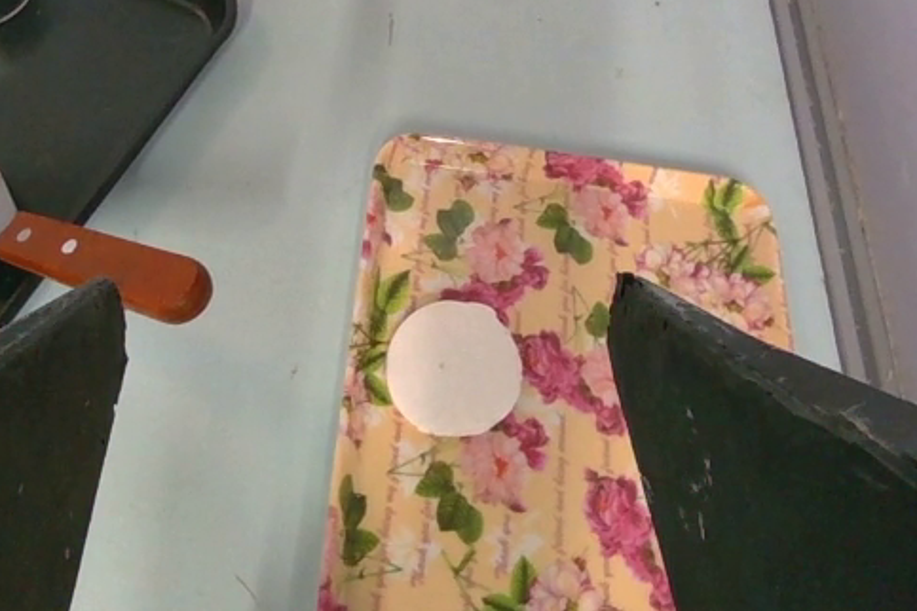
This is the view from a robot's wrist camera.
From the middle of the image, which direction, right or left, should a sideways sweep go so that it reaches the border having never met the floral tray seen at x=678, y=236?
left
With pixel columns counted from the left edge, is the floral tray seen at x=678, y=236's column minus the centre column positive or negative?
positive
